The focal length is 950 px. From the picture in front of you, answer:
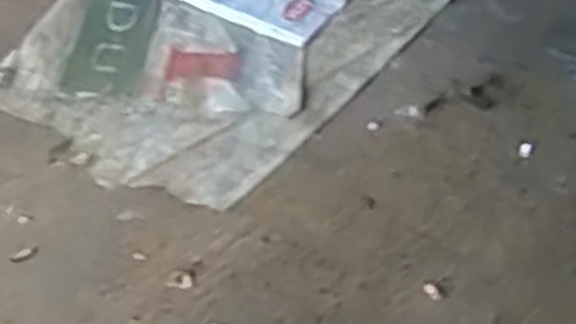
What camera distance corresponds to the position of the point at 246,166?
135.9 cm

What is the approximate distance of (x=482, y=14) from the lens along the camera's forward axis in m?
1.618

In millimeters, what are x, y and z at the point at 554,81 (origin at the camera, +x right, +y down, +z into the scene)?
(425, -128, 1514)

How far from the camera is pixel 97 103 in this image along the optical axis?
4.768 ft

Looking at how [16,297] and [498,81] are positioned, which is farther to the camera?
[498,81]

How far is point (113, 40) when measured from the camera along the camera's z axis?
1.580 metres

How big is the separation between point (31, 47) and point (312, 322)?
69.7 centimetres

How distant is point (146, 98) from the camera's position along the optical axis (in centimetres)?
146.1

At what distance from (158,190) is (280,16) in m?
0.431

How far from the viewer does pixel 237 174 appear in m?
1.351

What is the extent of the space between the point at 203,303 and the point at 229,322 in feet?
0.142

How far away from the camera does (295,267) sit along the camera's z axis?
48.73 inches

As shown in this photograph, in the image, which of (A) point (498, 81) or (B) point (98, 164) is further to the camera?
(A) point (498, 81)

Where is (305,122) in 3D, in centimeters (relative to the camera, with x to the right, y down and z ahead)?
(2.6, -5.8, 143.0)

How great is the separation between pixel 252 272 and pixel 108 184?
0.259 metres

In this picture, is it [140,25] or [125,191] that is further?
[140,25]

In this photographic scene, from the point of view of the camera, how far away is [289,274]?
1.227 metres

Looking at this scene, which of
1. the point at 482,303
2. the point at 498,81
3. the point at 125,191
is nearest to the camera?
the point at 482,303

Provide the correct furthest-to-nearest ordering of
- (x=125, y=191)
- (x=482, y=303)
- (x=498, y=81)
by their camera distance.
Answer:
1. (x=498, y=81)
2. (x=125, y=191)
3. (x=482, y=303)

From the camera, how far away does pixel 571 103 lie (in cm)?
147.4

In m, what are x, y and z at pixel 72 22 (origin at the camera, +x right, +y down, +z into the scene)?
(-0.362, -0.234, 1.614)

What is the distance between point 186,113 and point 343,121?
0.237m

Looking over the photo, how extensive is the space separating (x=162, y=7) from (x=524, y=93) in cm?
62.4
